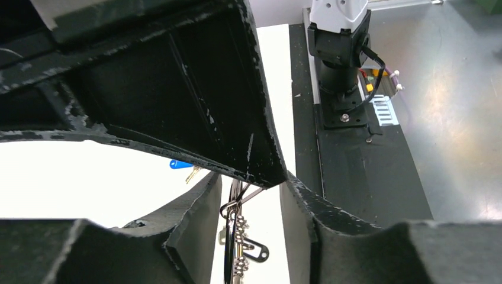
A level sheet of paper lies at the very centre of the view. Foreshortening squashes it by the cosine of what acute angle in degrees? 38°
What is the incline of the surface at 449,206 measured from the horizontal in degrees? 0°
